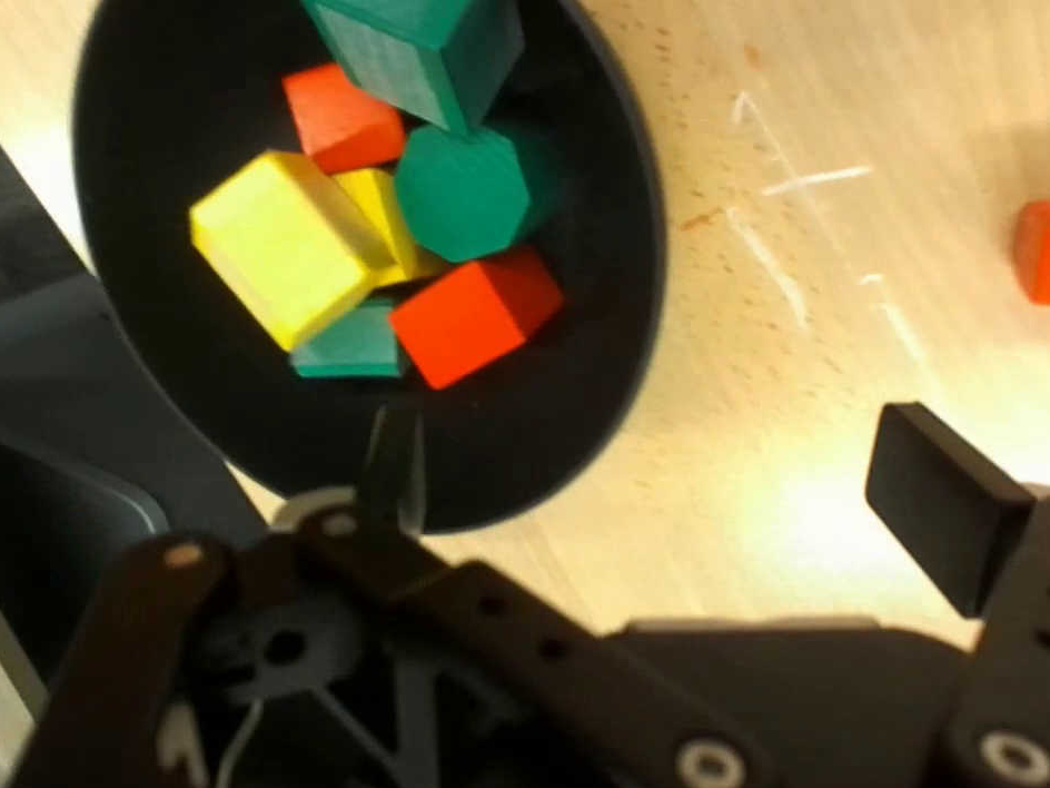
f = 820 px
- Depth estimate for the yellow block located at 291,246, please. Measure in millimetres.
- 211 millimetres
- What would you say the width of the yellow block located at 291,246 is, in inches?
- 1.6 inches
